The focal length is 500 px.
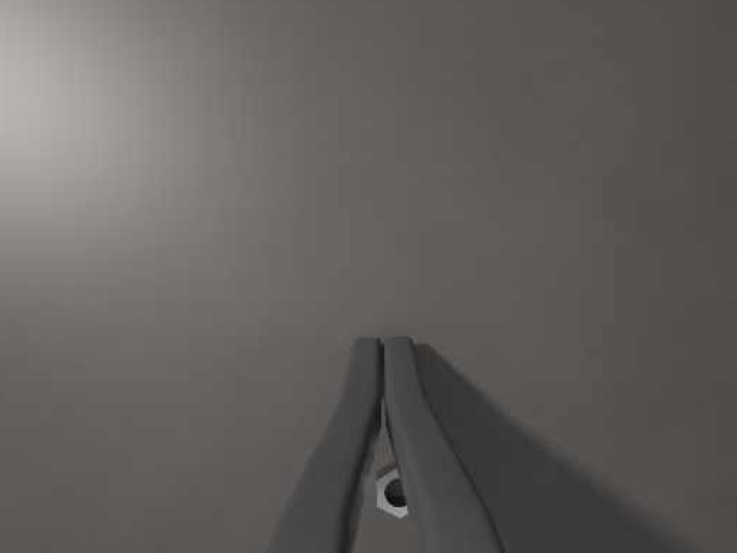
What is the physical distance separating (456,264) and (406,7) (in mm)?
75

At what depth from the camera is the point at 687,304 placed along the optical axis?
5.79 inches

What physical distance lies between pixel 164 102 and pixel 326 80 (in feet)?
0.152

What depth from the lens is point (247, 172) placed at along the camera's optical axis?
14.8cm

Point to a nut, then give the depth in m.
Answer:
(384,496), 0.142 m

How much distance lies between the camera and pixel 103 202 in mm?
148

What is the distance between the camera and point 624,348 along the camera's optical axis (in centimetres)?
14.7

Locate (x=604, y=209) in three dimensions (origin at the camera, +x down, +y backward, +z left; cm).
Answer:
(-2.0, -14.7, -7.0)

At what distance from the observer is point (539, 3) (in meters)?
0.147

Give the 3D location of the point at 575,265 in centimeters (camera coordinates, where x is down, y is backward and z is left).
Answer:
(-0.3, -14.7, -6.2)

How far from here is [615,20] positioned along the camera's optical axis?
147 millimetres

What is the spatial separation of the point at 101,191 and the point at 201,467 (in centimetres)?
8.4

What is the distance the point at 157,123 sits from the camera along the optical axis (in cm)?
14.8

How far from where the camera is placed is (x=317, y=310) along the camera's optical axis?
0.148 metres

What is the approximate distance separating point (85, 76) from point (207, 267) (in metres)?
0.063
